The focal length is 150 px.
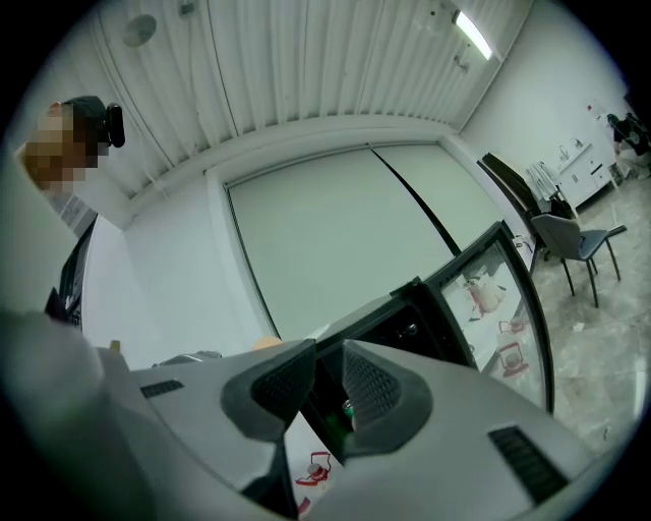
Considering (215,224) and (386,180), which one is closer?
(215,224)

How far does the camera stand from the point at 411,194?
1513 mm

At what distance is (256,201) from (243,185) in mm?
295

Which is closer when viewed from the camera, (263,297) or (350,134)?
(263,297)

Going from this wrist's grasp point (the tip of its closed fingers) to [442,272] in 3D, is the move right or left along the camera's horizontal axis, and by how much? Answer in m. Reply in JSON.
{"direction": "right", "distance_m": 0.264}

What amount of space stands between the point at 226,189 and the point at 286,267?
1.042m

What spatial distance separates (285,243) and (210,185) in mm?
872

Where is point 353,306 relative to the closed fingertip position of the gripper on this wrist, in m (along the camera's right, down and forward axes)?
(0.174, 0.246, 0.909)

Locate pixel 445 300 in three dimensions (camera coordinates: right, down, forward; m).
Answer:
(0.263, 0.086, 0.296)

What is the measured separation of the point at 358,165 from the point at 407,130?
120.3 centimetres

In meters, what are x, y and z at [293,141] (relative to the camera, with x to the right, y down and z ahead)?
(-0.360, -1.231, 1.317)

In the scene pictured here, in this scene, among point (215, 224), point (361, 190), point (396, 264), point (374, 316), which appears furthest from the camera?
point (361, 190)

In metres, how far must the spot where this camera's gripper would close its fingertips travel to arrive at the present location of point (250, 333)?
0.783

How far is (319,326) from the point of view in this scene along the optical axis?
3.088 feet

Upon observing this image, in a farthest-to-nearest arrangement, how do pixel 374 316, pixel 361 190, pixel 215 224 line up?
pixel 361 190
pixel 215 224
pixel 374 316

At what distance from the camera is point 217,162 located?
1.145 meters

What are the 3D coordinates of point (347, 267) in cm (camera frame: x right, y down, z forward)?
(13.6, 3.3, 111.9)

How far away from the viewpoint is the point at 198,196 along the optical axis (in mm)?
1038

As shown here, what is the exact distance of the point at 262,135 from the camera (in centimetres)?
123.1

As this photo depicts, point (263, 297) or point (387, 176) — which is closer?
point (263, 297)

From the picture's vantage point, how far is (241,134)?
116.7 centimetres

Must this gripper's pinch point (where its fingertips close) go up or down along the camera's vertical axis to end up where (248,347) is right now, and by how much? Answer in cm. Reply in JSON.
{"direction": "down", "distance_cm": 38.5}

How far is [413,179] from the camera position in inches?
62.38

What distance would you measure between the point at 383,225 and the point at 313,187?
2.415ft

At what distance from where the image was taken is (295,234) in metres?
1.164

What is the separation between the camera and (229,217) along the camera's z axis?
1.053 m

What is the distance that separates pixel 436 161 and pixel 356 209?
1.895 metres
